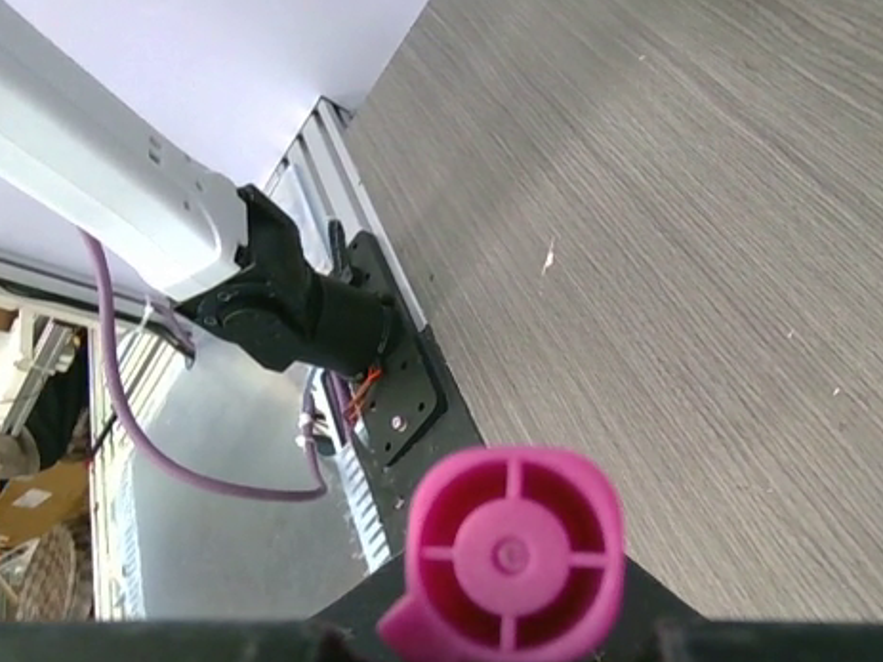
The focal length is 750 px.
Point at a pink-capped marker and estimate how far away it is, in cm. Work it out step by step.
Position in the image: (517, 533)
Edge pixels: (405, 568), (624, 555)
Size in the image = √((624 - 405)² + (568 - 555)²) = 219 px
Real size ≈ 1.9 cm
Depth = focal length × real size / size in the image = 750 × 1.9 / 219 = 6.5 cm
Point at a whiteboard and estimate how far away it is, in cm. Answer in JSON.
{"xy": [220, 44], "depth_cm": 64.8}
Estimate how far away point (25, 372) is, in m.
1.208
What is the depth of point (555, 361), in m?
0.423
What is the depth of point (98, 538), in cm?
87.5
